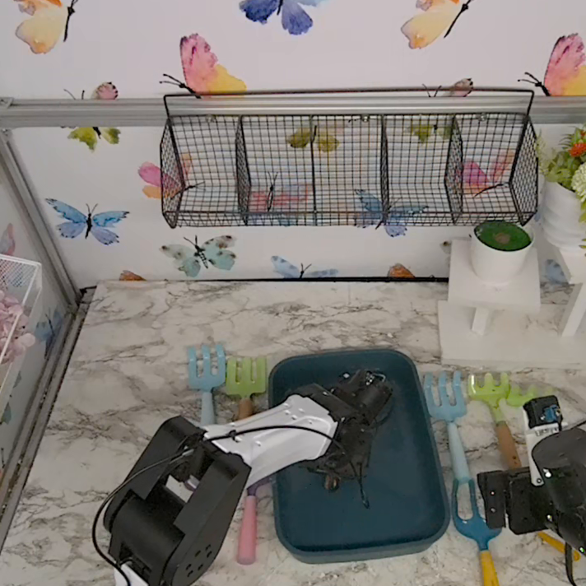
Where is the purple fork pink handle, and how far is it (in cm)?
(246, 528), 91.2 cm
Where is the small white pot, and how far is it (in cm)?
(499, 251), 96.3 cm
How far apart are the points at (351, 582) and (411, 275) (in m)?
0.65
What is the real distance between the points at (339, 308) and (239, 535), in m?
0.49
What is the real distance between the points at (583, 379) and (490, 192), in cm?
37.8
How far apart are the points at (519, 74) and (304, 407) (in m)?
0.64
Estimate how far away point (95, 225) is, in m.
1.16
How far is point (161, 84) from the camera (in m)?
0.95
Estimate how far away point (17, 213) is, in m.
1.07
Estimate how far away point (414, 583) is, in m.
0.88
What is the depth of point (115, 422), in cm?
104.8
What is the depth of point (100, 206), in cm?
111.8
